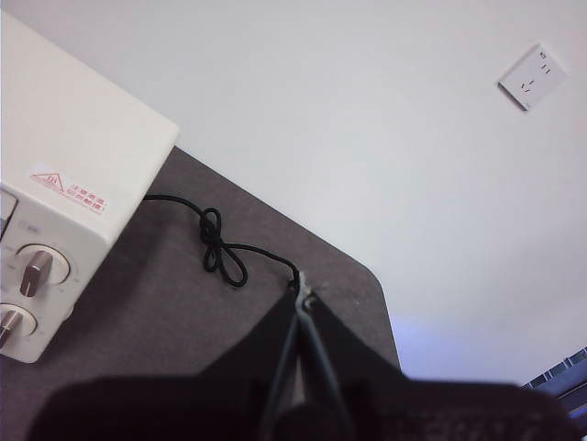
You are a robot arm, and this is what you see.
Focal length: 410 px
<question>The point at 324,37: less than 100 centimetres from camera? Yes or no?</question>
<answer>Yes.</answer>
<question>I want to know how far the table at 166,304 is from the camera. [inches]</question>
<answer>22 inches.</answer>
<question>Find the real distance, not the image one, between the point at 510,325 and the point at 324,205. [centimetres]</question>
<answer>63 centimetres.</answer>
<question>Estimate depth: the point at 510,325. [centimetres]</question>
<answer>111 centimetres.</answer>
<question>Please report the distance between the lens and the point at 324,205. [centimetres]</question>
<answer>90 centimetres.</answer>
